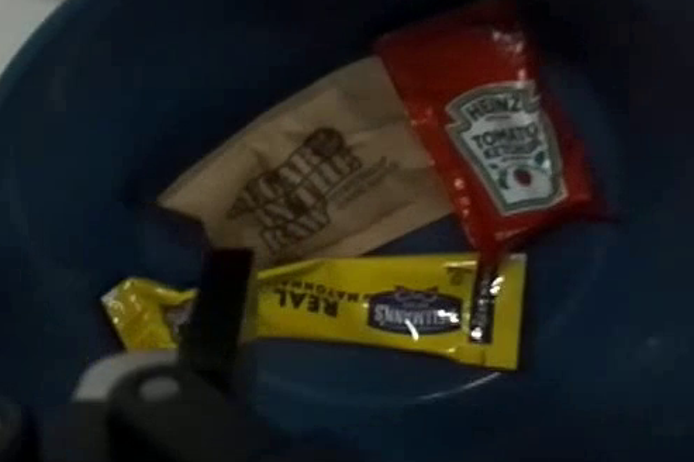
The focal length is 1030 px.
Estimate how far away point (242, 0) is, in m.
0.221
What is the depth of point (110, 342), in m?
0.251
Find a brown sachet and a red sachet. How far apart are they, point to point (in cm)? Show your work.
Brown sachet: at (314, 189), depth: about 24.0 cm
Red sachet: at (496, 135), depth: about 23.6 cm
Difference in the image plane: about 4.3 cm
Depth difference = 24.0 - 23.6 = 0.4 cm
Distance = sqrt(difference in the image plane^2 + depth difference^2) = sqrt(4.3^2 + 0.4^2) = 4.3 cm
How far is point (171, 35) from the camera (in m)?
0.219
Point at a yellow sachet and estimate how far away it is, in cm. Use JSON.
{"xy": [408, 302], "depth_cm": 24.9}
